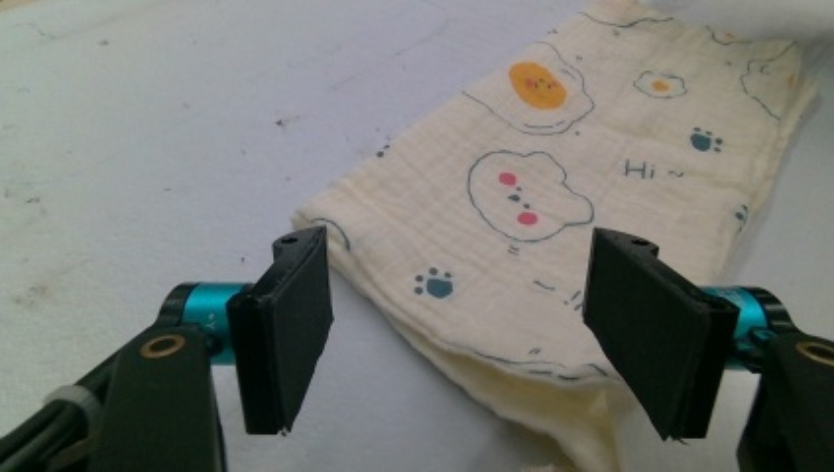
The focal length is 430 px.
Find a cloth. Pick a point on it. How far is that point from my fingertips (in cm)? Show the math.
Where the fingertips would meet: pixel (453, 264), depth ≈ 11.4 cm
Cloth: pixel (624, 132), depth ≈ 22.7 cm
Ahead = object depth - fingertip depth = 22.7 - 11.4 = 11.3 cm
Right of the fingertips ≈ 10.1 cm
Down from the fingertips ≈ -6.3 cm
Total distance = √(ahead² + right² + down²) = √(11.3² + 10.1² + (-6.3)²) = 16.4 cm
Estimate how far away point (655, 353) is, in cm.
7.8
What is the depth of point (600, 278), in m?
0.10
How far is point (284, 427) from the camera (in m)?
0.07
